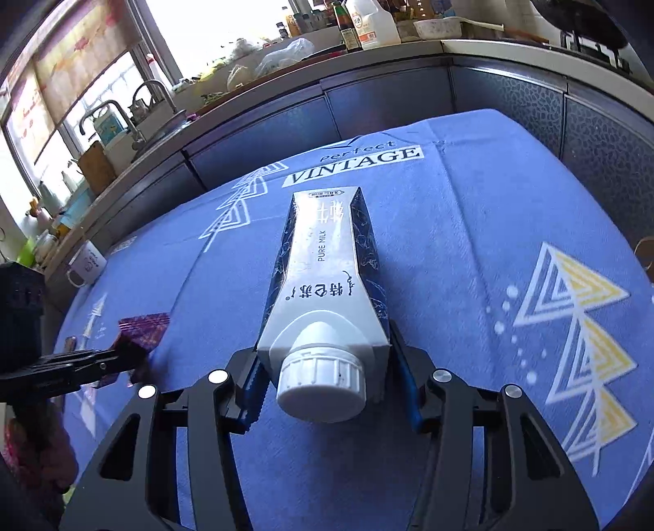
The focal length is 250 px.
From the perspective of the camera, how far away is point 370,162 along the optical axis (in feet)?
0.891

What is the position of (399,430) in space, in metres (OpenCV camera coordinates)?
(0.035, 0.081, 0.102)

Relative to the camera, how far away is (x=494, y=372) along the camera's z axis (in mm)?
100

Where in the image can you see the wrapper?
[143, 326]

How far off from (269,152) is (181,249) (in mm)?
394

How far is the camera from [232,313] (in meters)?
0.192

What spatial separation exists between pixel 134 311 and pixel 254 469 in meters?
0.268

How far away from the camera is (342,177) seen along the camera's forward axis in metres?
0.269

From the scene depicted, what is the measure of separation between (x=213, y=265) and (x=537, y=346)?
0.283 m

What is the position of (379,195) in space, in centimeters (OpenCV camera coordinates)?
(4.6, -6.6, 22.3)

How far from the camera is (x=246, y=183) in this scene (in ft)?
1.217

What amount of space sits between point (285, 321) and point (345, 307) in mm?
23

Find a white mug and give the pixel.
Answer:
(86, 263)

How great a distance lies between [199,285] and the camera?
0.235 m

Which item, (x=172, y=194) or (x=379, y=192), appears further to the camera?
(x=172, y=194)

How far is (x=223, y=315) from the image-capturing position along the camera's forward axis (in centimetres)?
19.5

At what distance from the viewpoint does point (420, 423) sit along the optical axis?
0.206ft

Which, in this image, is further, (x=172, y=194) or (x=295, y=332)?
(x=172, y=194)

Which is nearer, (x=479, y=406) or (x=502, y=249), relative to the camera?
(x=479, y=406)
